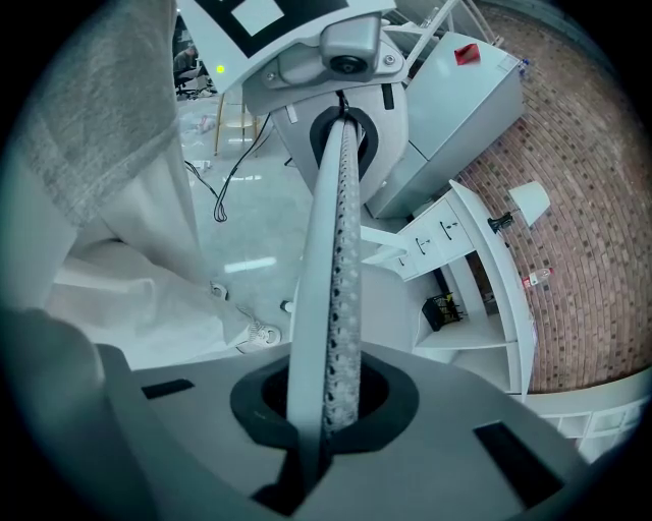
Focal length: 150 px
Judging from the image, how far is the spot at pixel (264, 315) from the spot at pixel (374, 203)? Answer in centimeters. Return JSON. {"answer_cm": 119.8}
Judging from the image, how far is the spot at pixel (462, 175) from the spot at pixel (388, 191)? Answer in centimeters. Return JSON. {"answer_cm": 72.8}
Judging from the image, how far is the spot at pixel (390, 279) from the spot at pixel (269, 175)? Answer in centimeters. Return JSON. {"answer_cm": 130.0}
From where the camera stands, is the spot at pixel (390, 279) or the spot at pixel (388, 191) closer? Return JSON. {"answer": "spot at pixel (390, 279)"}
